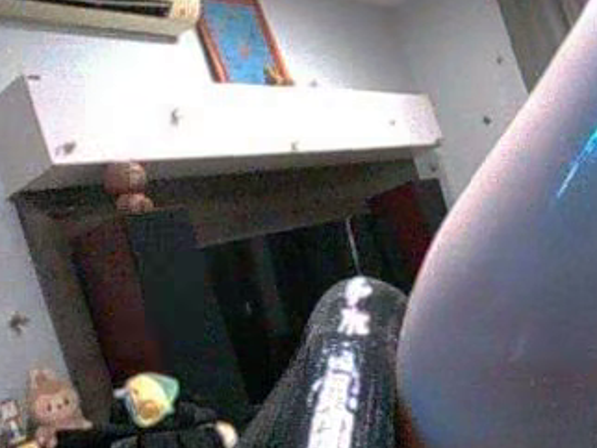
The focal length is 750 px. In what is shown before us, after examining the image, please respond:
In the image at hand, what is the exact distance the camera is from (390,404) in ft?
0.212

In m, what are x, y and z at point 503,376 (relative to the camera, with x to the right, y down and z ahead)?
(0.018, 0.013, 0.063)

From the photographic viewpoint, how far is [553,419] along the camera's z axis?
6.3 cm

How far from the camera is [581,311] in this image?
0.060 meters

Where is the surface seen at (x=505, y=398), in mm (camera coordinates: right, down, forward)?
(18, 15, 64)

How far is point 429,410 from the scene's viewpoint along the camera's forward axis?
0.065m

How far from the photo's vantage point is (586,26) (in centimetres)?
6.3

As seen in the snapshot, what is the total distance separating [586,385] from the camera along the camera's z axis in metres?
0.061

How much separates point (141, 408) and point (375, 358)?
93.3 cm

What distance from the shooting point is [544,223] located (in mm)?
60

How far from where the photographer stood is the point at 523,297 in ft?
0.203

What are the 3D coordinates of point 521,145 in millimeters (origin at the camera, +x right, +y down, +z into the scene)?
(19, -7, 62)

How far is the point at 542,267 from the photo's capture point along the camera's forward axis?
61 mm

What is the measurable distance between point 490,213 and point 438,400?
0.017 meters
